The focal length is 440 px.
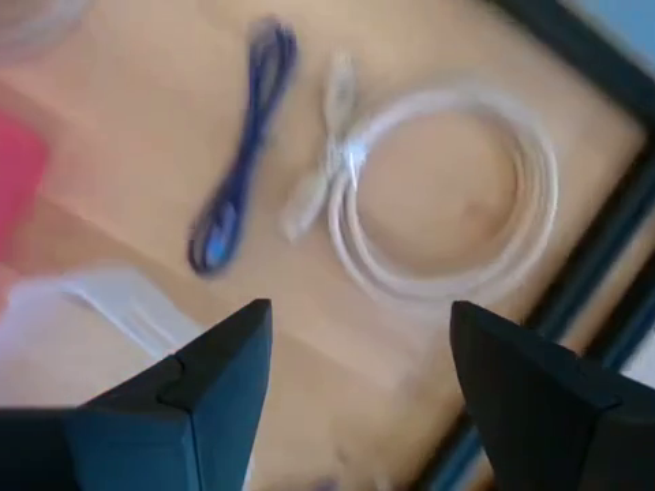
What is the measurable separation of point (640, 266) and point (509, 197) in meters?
0.11

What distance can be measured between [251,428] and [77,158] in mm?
228

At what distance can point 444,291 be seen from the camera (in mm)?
300

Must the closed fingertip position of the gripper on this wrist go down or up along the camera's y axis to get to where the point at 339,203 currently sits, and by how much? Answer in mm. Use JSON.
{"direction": "up", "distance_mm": 44}

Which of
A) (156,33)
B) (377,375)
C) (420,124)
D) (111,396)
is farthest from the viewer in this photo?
(377,375)

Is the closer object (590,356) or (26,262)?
(26,262)

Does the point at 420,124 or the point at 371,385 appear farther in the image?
the point at 371,385

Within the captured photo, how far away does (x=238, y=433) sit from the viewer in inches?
3.12

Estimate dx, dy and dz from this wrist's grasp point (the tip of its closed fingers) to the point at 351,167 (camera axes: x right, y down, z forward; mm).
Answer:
(5, -67, 166)

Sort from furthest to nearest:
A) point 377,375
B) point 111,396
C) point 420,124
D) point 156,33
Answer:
1. point 377,375
2. point 420,124
3. point 156,33
4. point 111,396

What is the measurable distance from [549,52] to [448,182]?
102mm

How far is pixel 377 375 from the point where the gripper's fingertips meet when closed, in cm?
21.0

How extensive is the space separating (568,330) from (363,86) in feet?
0.70

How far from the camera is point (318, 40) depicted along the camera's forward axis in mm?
258

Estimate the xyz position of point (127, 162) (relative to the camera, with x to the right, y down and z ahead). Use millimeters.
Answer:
(-118, -49, 258)

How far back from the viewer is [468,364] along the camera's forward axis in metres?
0.10

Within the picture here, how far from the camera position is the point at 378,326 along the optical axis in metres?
0.30

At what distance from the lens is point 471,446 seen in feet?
1.01

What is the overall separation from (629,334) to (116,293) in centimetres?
33.9

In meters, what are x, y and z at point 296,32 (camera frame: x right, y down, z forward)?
(-0.018, -0.124, 0.256)

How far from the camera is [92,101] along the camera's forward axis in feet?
0.82

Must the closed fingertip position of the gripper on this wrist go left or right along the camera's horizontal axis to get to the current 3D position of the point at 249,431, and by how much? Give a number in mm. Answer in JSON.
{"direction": "left", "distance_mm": 25}

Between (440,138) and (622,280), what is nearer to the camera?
(440,138)

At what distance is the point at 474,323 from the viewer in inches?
3.66

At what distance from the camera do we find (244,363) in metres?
0.08

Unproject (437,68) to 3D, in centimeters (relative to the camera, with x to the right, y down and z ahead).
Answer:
(6.7, -10.8, 27.0)

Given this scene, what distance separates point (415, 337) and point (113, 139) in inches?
8.96
